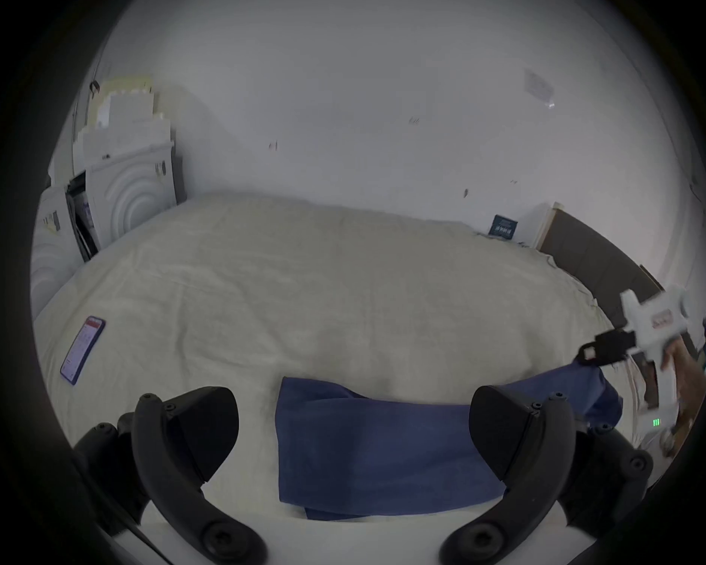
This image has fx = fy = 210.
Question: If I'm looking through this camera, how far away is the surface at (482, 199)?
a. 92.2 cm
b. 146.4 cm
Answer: a. 92.2 cm

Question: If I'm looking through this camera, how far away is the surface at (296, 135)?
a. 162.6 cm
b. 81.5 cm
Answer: b. 81.5 cm

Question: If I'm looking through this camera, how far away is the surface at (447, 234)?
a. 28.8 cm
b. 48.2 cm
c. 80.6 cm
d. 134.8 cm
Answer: c. 80.6 cm

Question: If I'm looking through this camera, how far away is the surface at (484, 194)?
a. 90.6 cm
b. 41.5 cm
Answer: a. 90.6 cm

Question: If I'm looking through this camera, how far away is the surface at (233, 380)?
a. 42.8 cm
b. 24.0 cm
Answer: b. 24.0 cm

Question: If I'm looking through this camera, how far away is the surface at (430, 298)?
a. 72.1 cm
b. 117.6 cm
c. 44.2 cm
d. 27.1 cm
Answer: c. 44.2 cm

